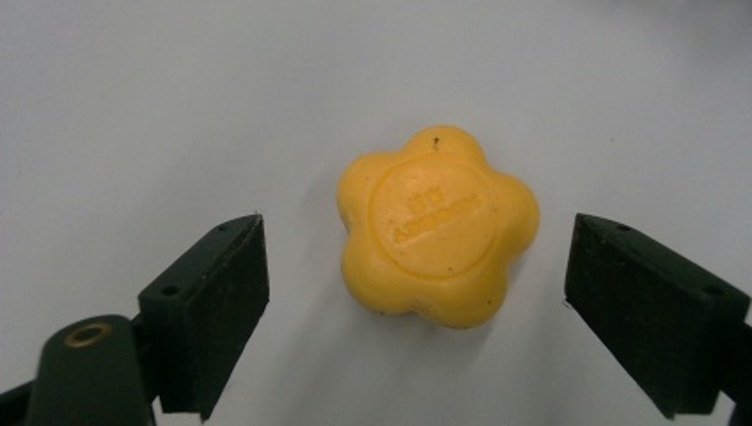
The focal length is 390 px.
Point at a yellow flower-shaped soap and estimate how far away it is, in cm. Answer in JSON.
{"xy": [440, 215], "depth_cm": 11.4}
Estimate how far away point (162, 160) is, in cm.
16.6
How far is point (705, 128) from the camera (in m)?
0.149
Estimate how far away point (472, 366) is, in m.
0.133
